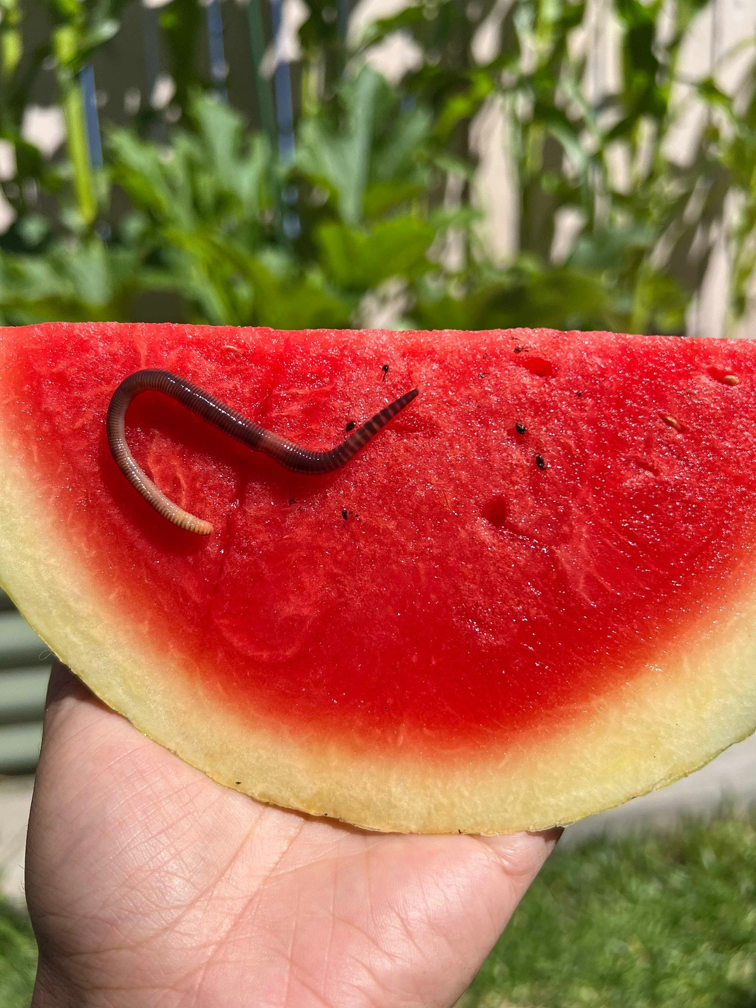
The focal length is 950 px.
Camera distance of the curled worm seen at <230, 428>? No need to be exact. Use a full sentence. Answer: From the viewpoint of this photo, the curled worm seen at <230, 428> is 7 in away.
